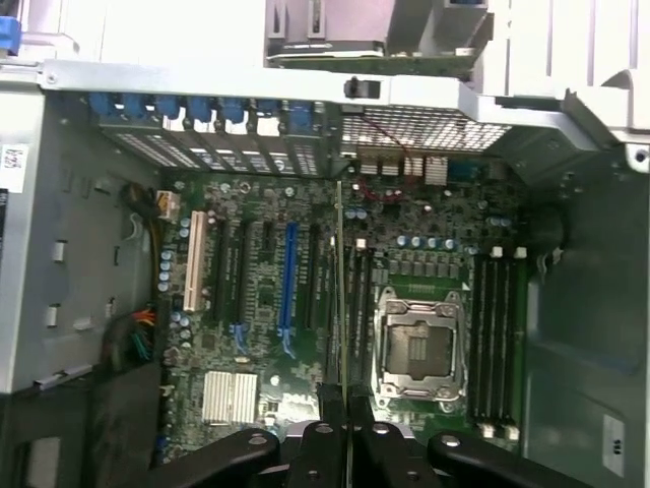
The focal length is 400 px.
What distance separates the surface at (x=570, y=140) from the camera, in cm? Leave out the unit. 21.9
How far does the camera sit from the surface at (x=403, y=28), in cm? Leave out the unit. 34.7
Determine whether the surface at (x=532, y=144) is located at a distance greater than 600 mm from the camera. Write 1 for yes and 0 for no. 0
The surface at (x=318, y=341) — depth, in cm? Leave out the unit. 34.8
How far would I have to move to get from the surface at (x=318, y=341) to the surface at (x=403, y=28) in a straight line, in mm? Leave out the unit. 282
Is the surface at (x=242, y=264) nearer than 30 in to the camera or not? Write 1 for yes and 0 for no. 1
